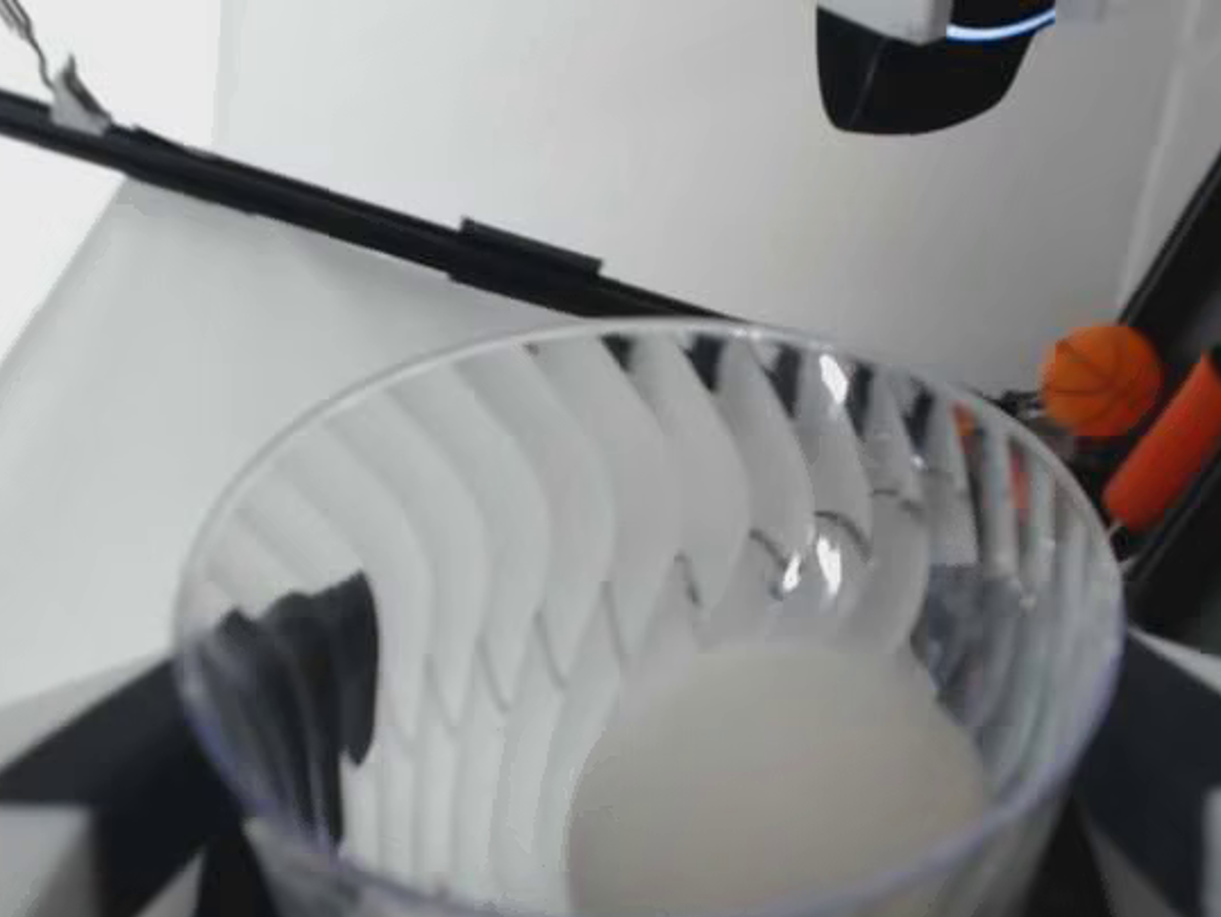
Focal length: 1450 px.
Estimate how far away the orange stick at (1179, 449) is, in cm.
72.5
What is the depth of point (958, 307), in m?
0.890
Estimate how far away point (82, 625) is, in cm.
73.5
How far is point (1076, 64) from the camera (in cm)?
84.6
